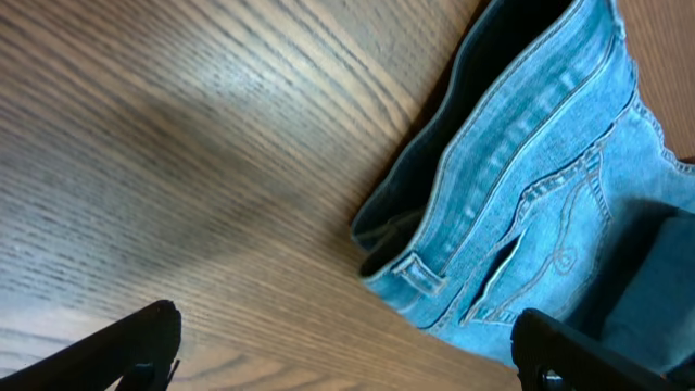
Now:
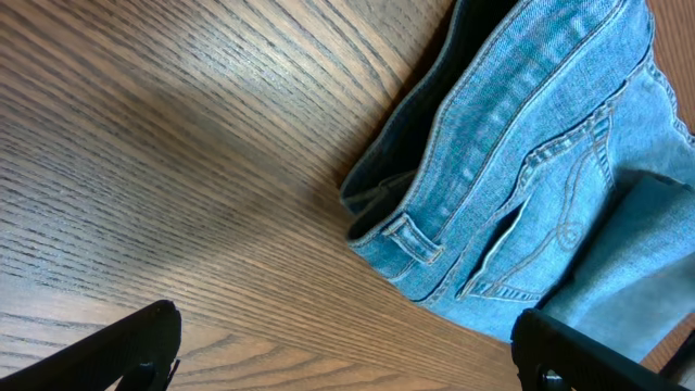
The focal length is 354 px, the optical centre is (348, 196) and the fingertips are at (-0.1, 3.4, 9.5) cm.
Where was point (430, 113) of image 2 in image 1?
[435, 156]
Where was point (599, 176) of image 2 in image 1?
[593, 204]
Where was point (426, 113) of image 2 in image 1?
[431, 155]
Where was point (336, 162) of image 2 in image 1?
[346, 190]
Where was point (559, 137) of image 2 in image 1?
[553, 175]
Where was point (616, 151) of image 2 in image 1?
[608, 181]
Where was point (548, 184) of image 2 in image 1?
[545, 214]
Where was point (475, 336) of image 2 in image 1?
[479, 360]
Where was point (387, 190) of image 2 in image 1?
[395, 229]
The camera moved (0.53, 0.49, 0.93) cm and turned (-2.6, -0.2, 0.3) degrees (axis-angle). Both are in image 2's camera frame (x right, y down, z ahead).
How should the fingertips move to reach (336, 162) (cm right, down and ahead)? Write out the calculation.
In image 1: (346, 190)
Lens distortion: small
Without the rotation = (346, 190) rotated by (2.6, 0.2, -0.3) degrees = (347, 174)
Parallax in y = 174 - 162 = 12 px
Pixels from centre = 174 - 196 = -22 px
Depth = (focal length * move down - pixels from centre * move ahead) / parallax = (354 * 0.49 - (-22) * 0.93) / 12 = (173.46 - (-20.46)) / 12 = 193.92 / 12 = 16.2 cm
Right of the camera = (x - centre x) * depth / focal length = (336 - 348) * 16.2 / 354 = -0.5 cm
Down from the camera = (y - centre y) * depth / focal length = (162 - 196) * 16.2 / 354 = -1.6 cm
From the fingertips = (right, down, depth) - fingertips = (-0.5, -1.6, 16.2) - (-0.1, 3.4, 9.5) = (-0.4, -5.0, 6.7) cm
Is that point where the fingertips would close? no
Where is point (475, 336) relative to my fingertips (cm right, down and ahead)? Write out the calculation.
In image 1: (479, 360)
Lens distortion: small
Without the rotation = (479, 360) rotated by (2.6, 0.2, -0.3) degrees = (479, 340)
Parallax in x = 479 - 475 = 4 px, too small to triangulate
Depth: about 29.2 cm
Right of the camera = (x - centre x) * depth / focal length = (475 - 348) * 29.2 / 354 = 10.5 cm
Down from the camera = (y - centre y) * depth / focal length = (336 - 196) * 29.2 / 354 = 11.5 cm
From the fingertips = (right, down, depth) - fingertips = (10.5, 11.5, 29.2) - (-0.1, 3.4, 9.5) = (10.6, 8.1, 19.7) cm
Is that point where the fingertips would close? no
